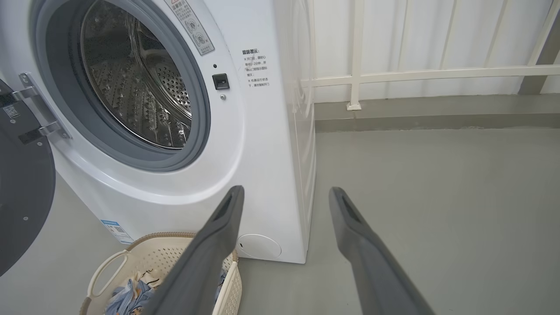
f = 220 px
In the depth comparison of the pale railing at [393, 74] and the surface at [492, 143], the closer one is the surface at [492, 143].
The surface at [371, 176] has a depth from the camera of thirty inches.
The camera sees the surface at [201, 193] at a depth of eighteen inches.
